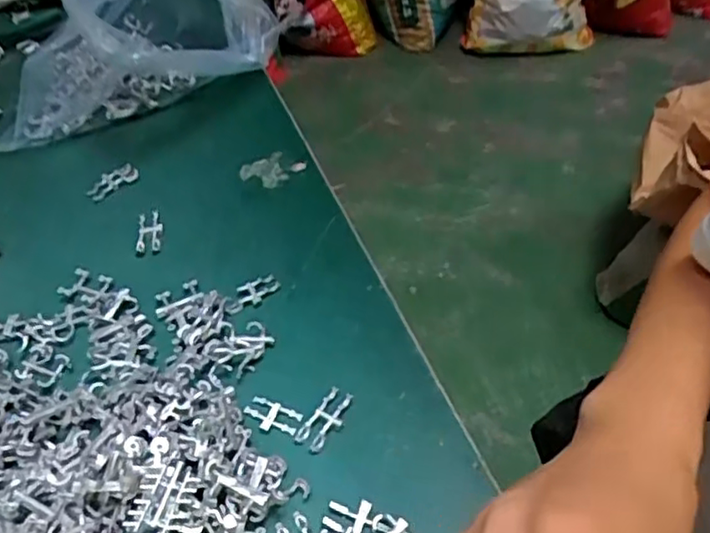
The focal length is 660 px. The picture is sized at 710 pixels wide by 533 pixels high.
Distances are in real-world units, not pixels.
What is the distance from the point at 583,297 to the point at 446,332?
25.7 centimetres

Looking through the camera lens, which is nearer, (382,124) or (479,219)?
(479,219)

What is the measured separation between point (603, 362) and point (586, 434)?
3.051ft

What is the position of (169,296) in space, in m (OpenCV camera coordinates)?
(-0.112, 0.018, 0.395)

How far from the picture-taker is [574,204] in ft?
4.778

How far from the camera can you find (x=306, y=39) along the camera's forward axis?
176.3cm

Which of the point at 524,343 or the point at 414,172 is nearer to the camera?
the point at 524,343

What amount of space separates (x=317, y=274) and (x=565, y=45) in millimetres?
1724

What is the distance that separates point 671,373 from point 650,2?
1865mm

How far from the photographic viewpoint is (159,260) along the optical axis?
1.364 ft

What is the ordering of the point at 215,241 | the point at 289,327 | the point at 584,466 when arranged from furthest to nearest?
1. the point at 215,241
2. the point at 289,327
3. the point at 584,466

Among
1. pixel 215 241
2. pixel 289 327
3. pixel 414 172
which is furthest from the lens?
pixel 414 172

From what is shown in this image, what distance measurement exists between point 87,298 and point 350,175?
3.507 ft

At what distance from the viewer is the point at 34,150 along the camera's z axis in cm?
48.3

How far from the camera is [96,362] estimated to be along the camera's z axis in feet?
1.197

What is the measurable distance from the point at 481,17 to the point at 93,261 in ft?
5.394

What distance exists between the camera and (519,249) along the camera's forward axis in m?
1.424

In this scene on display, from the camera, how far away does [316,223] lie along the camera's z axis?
43.2cm

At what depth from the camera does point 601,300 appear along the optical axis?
1.236m

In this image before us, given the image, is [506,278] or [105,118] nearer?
[105,118]

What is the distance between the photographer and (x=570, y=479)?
23.0 centimetres

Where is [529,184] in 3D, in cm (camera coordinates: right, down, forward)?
(37.6, -17.8, 141.8)

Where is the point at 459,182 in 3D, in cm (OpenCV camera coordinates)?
(24.3, -19.4, 152.1)
